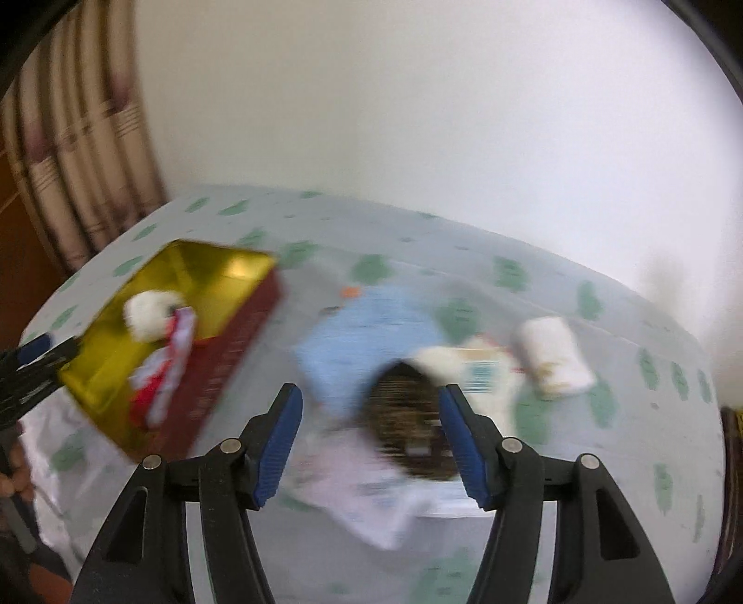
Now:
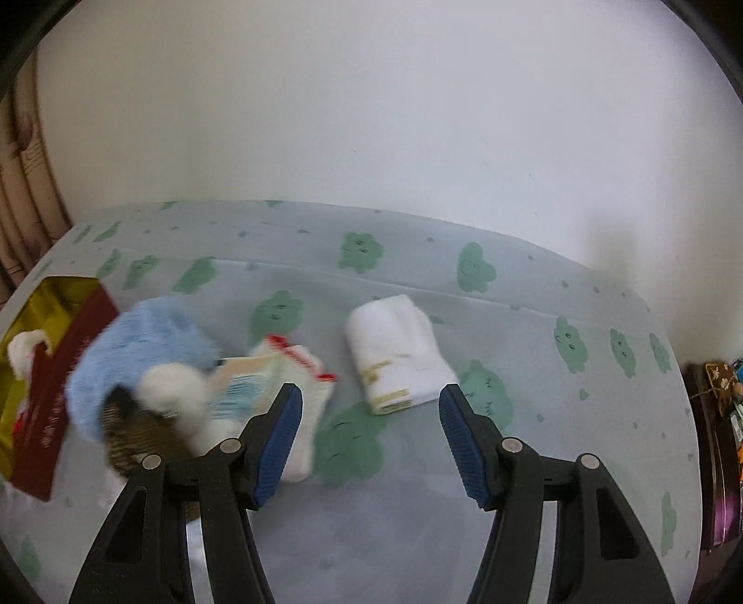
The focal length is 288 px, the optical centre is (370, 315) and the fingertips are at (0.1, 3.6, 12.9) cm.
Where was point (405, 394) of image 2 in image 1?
[568, 386]
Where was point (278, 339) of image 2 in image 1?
[489, 337]
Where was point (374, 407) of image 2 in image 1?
[546, 394]
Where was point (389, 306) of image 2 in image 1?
[554, 323]
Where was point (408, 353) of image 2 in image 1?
[567, 358]
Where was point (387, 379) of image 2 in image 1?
[557, 375]
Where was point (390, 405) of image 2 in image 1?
[557, 393]
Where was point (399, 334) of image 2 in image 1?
[562, 344]
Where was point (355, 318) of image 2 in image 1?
[530, 328]
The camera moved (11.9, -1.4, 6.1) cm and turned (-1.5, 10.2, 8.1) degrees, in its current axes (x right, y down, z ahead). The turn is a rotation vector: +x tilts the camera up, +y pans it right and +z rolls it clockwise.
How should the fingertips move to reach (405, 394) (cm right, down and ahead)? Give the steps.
In image 1: (568, 386)
Lens distortion: too large to triangulate
Estimated depth ~ 16.8 cm
Right of the camera ~ 2.1 cm
Down from the camera ~ 4.8 cm
Offset = (right, down, depth) - fingertips = (2.1, 4.8, 16.8) - (0.1, 3.6, 12.9) = (2.0, 1.2, 3.9) cm
Between the fingers? no
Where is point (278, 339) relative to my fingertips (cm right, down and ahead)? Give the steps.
In image 1: (489, 337)
Lens distortion: too large to triangulate
Estimated depth ~ 18.2 cm
Right of the camera ~ -6.1 cm
Down from the camera ~ 1.6 cm
Offset = (right, down, depth) - fingertips = (-6.1, 1.6, 18.2) - (0.1, 3.6, 12.9) = (-6.2, -2.0, 5.3) cm
Between the fingers? no
